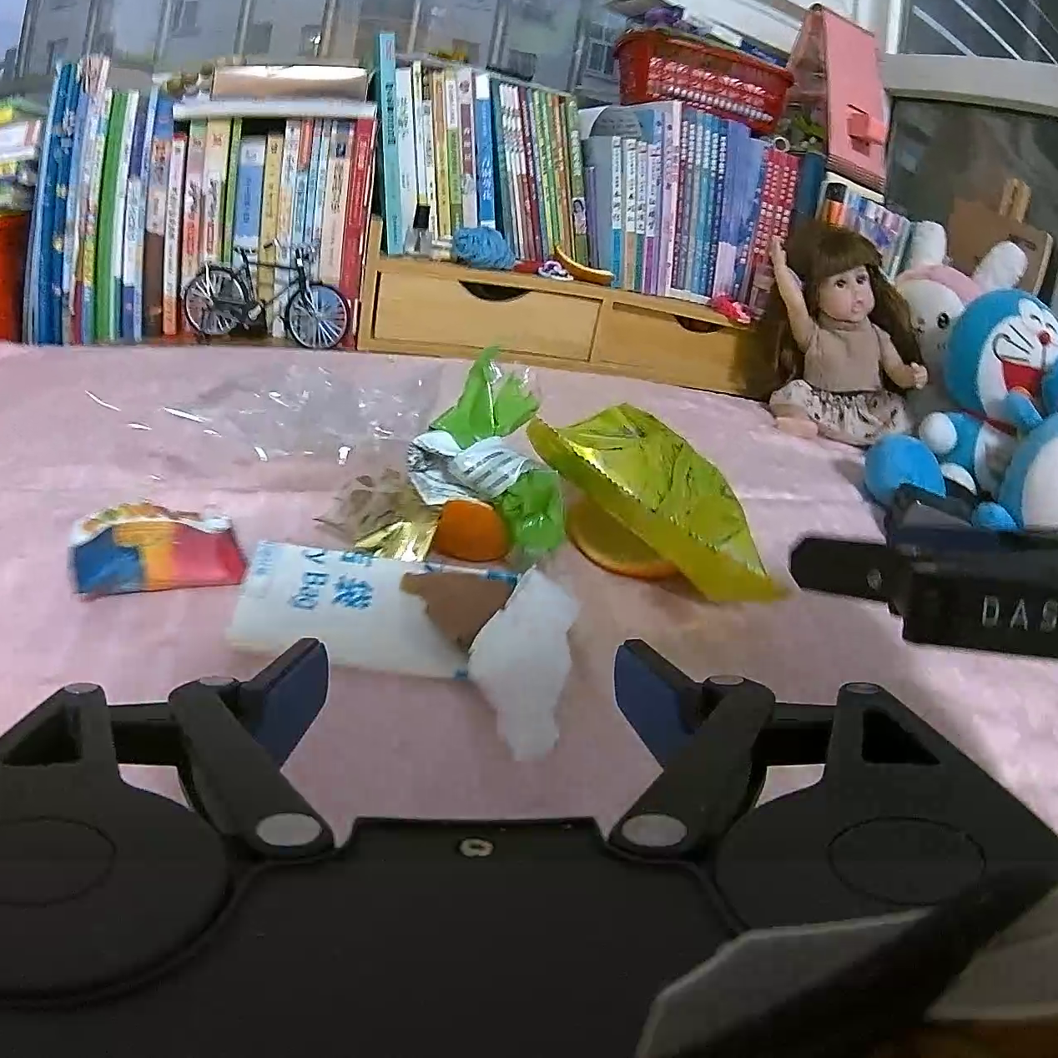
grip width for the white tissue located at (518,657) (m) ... 0.04
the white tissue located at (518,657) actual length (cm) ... 7
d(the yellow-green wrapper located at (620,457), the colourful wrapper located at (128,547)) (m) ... 0.22
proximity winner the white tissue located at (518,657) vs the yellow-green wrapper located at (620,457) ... white tissue
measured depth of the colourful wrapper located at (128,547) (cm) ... 23
